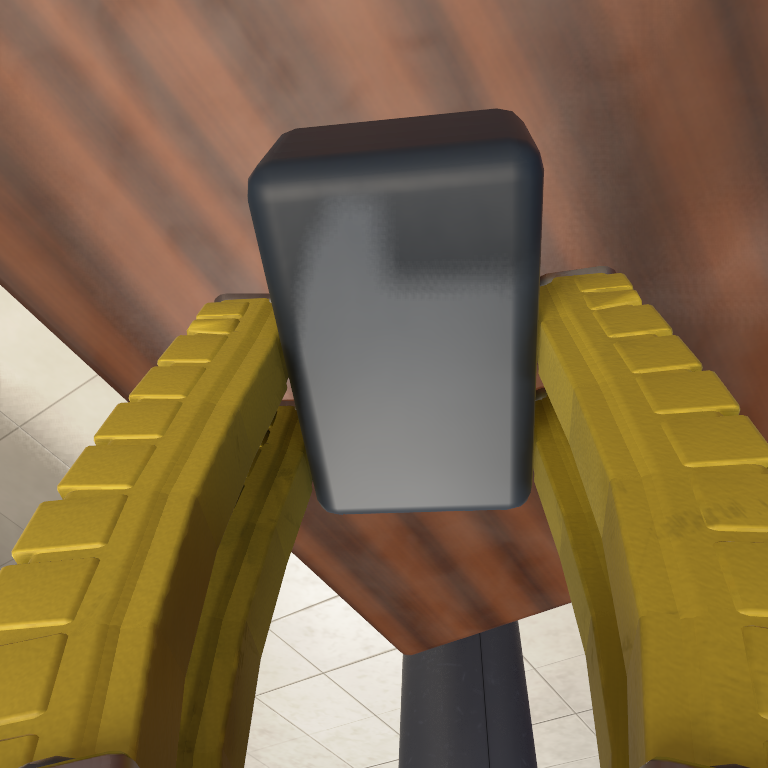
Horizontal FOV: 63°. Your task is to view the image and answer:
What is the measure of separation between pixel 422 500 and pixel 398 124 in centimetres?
8.1

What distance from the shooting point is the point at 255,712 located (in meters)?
2.195

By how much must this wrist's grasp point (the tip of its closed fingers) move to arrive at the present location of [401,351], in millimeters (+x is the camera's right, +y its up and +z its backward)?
(-4, 5, 25)

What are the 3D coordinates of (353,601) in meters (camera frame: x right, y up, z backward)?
(-0.022, -0.158, -0.454)

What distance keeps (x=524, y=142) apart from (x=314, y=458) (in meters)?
0.078

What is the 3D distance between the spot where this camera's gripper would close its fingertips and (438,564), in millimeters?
307

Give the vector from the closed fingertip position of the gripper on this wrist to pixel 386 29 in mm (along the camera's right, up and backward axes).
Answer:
(-6, 137, -98)

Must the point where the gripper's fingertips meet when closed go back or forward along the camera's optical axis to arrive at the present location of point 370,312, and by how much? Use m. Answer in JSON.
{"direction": "back", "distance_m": 0.030}

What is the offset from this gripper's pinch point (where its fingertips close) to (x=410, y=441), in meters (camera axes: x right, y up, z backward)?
(-0.002, -0.014, 0.012)

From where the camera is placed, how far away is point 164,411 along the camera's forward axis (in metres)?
0.105

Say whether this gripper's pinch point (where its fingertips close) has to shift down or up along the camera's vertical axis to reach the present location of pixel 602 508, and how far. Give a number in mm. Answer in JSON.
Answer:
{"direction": "down", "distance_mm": 20}

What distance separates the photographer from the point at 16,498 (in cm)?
163.6

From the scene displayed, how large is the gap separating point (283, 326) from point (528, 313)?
4.7 cm

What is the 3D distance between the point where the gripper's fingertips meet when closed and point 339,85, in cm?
16.6

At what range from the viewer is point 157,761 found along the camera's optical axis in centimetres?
6.6

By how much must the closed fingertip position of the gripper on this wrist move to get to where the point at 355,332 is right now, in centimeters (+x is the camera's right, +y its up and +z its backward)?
(-1.3, 0.8, 2.7)

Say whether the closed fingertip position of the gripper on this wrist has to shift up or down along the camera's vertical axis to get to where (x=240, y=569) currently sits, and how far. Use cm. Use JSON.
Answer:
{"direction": "down", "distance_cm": 3.6}

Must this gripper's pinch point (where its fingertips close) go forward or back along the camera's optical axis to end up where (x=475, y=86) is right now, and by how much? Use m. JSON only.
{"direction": "forward", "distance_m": 0.108}

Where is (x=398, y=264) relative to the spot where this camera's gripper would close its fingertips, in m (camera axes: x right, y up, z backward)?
(-0.005, 0.019, 0.036)

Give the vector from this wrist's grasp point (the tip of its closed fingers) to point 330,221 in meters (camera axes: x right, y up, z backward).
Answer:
(-0.017, 0.026, 0.039)
